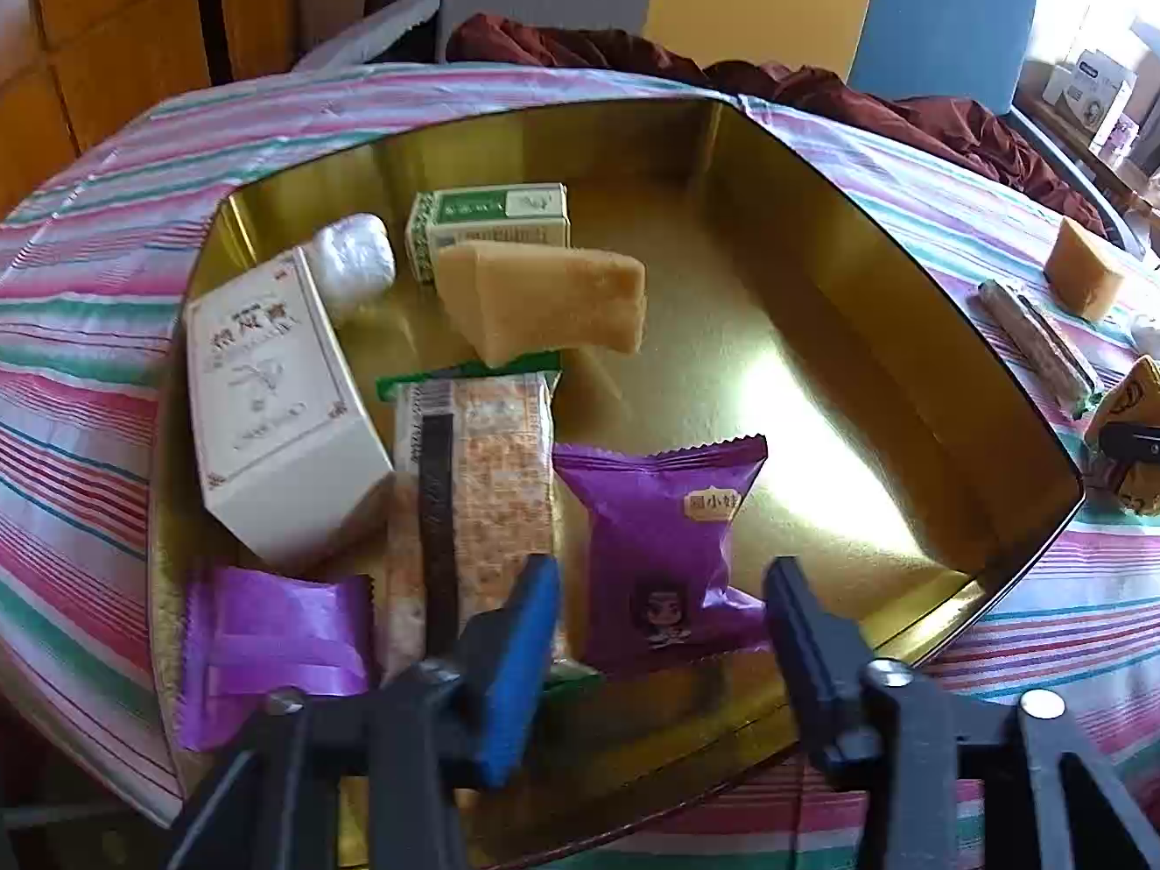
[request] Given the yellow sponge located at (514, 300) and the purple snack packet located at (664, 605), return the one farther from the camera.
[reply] yellow sponge
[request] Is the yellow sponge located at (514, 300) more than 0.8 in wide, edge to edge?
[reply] Yes.
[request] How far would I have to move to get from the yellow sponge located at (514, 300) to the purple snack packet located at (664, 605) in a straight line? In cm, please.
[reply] 10.1
